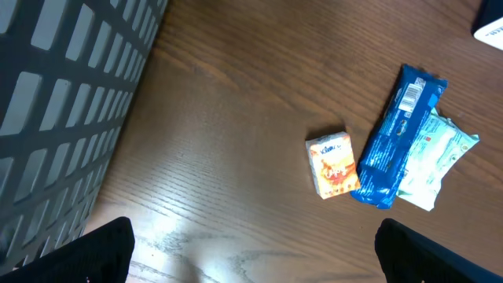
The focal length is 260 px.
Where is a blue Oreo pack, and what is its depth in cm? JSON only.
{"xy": [381, 166], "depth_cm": 33.0}
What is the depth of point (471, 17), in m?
0.351
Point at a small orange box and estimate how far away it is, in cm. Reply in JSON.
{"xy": [328, 148], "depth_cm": 31.2}
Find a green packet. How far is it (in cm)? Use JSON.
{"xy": [441, 145], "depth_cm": 32.5}
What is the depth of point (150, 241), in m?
0.324
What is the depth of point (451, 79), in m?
0.357
